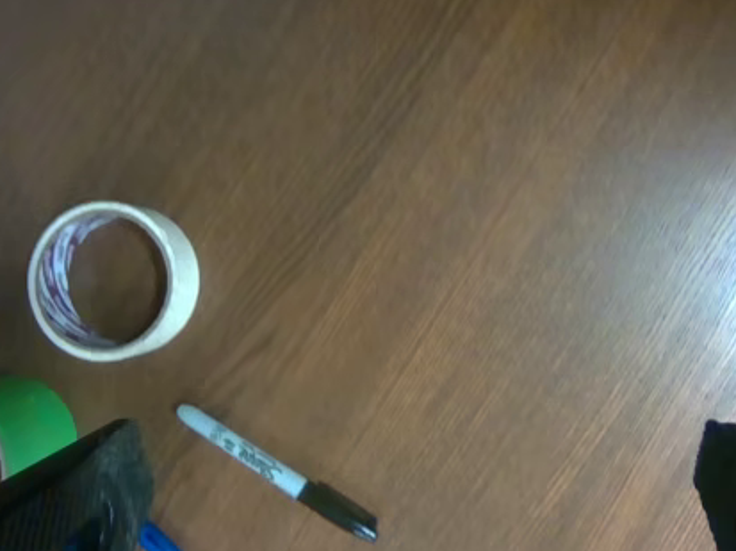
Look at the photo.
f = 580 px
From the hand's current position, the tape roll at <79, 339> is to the left.
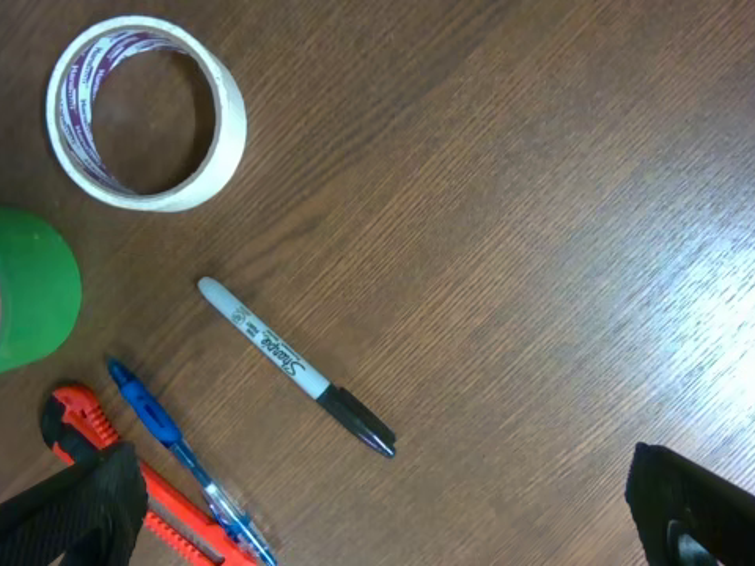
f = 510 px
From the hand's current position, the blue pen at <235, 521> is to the left.
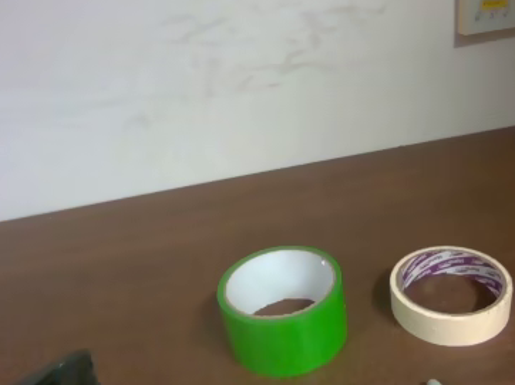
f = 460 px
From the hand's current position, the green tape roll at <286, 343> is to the left.
